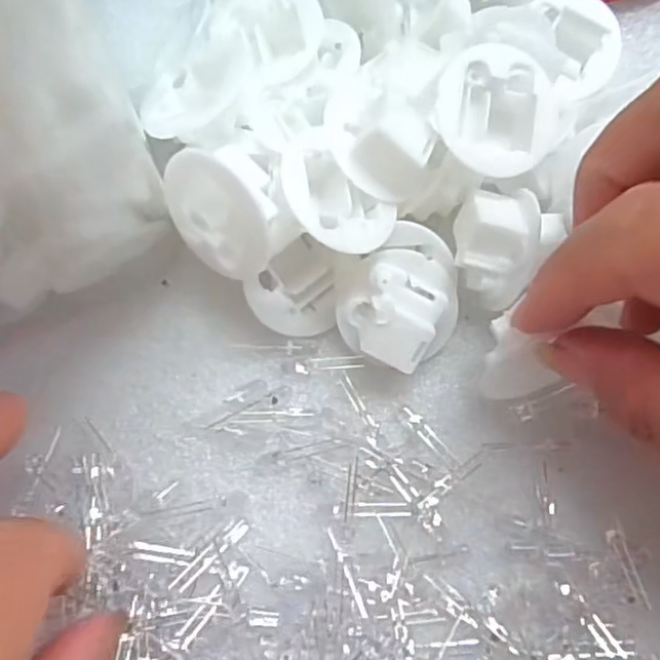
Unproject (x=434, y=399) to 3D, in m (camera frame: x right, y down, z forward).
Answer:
(0.030, 0.020, 0.188)

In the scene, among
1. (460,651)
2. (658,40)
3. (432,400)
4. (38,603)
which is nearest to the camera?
(38,603)

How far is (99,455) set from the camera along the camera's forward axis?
0.616ft

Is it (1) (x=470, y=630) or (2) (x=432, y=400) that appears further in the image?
(2) (x=432, y=400)

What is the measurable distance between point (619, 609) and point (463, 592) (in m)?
0.04

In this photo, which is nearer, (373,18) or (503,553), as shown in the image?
(503,553)

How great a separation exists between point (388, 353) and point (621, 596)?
8.6 cm

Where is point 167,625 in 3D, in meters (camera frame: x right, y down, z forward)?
(-0.039, 0.072, 0.167)

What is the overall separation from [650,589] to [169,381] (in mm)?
141

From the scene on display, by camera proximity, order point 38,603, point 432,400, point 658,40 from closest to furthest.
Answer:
1. point 38,603
2. point 432,400
3. point 658,40

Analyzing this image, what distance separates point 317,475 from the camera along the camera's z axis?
0.598 ft

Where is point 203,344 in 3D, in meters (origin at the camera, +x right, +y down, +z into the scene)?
(-0.036, 0.004, 0.201)

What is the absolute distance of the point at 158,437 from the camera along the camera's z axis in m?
0.19

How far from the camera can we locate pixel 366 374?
0.19 meters

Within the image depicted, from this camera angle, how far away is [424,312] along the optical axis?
0.17 m

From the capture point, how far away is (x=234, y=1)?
199mm

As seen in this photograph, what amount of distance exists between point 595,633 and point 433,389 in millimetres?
75

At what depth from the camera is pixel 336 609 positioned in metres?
0.17

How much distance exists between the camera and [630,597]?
0.16 metres

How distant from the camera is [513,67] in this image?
0.560ft

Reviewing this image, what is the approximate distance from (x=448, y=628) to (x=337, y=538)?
36mm

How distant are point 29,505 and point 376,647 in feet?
0.32

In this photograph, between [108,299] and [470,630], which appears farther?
[108,299]
